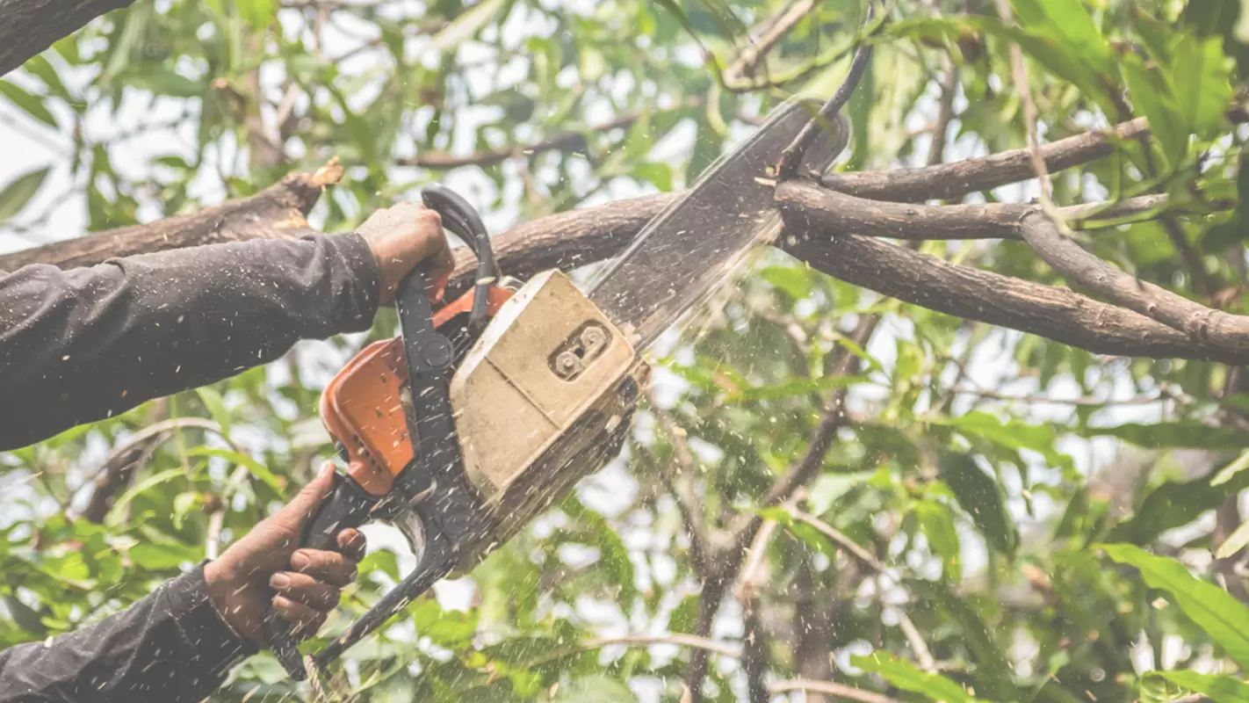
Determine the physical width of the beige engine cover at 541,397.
0.17 m
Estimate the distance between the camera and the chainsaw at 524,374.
1.64 m
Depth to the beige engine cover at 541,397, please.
1.65 m
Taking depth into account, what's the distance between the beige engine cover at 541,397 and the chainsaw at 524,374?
0.03 m
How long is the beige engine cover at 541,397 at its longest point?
0.26 m
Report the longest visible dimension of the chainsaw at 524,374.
0.75 m
